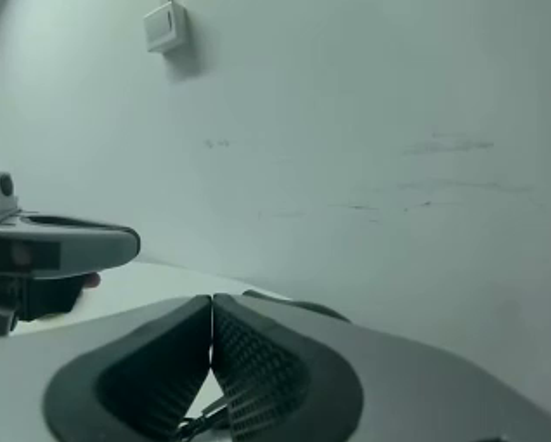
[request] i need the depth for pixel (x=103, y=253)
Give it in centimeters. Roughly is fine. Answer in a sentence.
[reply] Along the camera's viewing axis, pixel (x=103, y=253) is 14 centimeters out.
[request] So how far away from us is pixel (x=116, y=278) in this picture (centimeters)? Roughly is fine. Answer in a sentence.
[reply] Pixel (x=116, y=278) appears at a camera distance of 61 centimeters.
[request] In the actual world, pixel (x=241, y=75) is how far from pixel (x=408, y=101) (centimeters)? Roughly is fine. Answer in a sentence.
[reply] From pixel (x=241, y=75) to pixel (x=408, y=101) it is 29 centimeters.
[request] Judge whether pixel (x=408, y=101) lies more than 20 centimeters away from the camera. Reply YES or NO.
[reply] YES
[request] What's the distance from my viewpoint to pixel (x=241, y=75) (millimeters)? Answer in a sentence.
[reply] The depth of pixel (x=241, y=75) is 436 millimeters.
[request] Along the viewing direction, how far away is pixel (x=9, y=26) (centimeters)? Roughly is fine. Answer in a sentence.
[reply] The camera is separated from pixel (x=9, y=26) by 68 centimeters.
